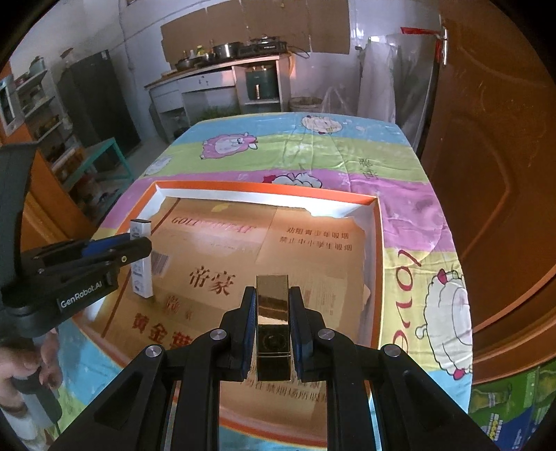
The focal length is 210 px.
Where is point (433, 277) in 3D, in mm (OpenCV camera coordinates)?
(165, 42, 175)

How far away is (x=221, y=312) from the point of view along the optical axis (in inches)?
7.01

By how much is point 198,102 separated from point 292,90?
0.844 meters

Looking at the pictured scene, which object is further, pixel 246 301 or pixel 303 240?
pixel 303 240

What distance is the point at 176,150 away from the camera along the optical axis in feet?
1.349

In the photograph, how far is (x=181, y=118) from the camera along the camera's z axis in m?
1.623

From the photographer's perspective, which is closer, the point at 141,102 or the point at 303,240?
the point at 303,240

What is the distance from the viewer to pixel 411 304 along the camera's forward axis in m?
0.163

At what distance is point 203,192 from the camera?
0.873 feet

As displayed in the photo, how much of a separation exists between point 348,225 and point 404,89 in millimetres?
1488

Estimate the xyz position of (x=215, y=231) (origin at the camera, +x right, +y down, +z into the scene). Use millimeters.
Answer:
(-67, -6, 238)

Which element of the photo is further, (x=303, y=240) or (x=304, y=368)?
(x=303, y=240)

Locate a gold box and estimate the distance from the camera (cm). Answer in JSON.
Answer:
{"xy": [273, 319], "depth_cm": 9.6}

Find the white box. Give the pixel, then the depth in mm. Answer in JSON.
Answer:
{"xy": [142, 279], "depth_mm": 180}

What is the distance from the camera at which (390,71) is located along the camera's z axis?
2.619ft

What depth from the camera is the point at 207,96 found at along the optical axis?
5.150 ft

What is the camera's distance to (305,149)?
337 mm

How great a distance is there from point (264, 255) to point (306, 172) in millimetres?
149

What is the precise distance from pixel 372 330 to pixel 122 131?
283.4cm
